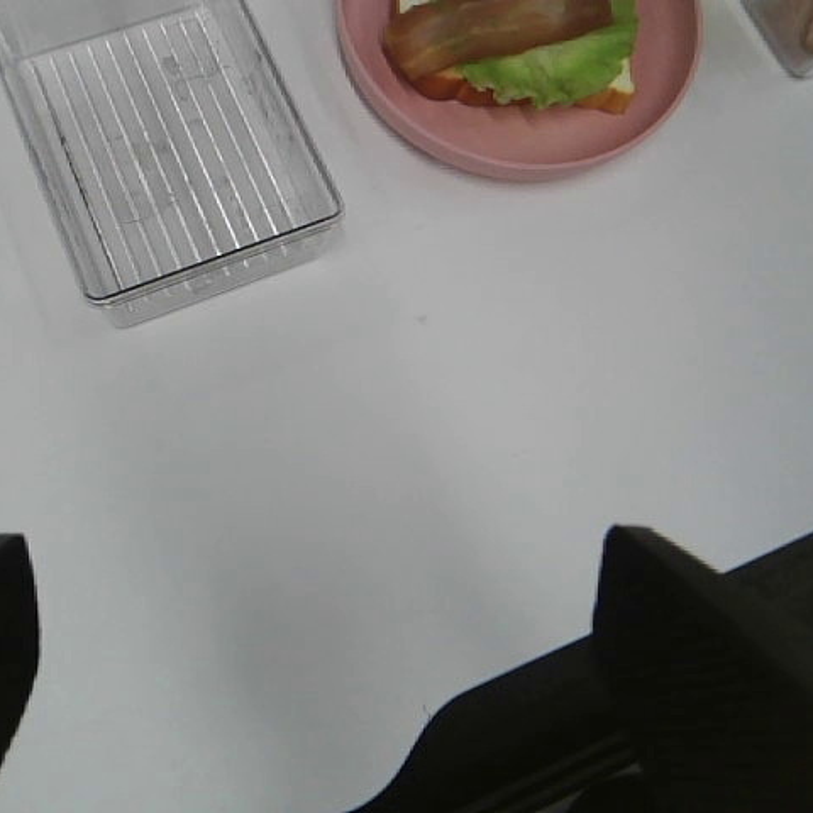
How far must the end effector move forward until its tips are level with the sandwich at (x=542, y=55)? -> ~393 mm
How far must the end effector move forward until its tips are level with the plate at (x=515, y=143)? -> ~386 mm
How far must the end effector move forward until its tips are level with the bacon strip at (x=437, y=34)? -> ~394 mm
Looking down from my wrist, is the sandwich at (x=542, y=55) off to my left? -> No
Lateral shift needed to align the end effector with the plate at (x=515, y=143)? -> 119 mm to the right
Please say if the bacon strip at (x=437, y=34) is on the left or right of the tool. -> Right
